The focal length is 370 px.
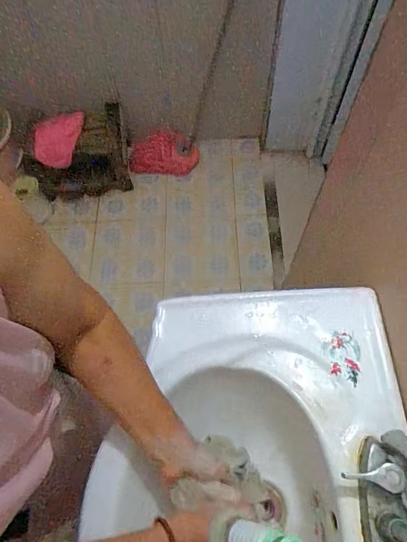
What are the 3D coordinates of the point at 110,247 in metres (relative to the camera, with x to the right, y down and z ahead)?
(-0.396, -0.101, 1.588)

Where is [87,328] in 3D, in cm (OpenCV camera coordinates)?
(-12.5, 6.3, 40.3)

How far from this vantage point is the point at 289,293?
22.32 inches

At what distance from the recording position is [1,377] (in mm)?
277

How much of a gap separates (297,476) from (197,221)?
3.768 feet

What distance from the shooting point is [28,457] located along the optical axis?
0.363 meters

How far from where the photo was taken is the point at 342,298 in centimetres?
55.7

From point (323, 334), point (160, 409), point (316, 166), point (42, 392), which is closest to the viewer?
point (42, 392)

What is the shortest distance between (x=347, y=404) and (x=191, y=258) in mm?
1154

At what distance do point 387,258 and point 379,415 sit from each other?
1.069m

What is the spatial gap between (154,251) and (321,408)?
1.175 metres

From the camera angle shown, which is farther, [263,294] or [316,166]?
[316,166]

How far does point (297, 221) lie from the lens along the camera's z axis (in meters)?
1.486

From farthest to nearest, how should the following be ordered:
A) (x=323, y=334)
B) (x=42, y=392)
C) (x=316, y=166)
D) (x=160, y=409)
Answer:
(x=316, y=166) > (x=323, y=334) > (x=160, y=409) > (x=42, y=392)

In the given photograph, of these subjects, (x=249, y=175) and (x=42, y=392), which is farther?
(x=249, y=175)

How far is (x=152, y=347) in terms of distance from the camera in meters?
0.552

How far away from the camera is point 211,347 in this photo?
0.554m

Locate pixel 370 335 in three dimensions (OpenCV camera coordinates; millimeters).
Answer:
(239, 92, 534)

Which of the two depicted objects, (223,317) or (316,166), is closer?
(223,317)

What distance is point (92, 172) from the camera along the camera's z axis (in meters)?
1.552

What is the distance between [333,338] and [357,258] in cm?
105.7

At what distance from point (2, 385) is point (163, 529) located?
0.902ft

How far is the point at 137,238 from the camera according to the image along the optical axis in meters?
1.591
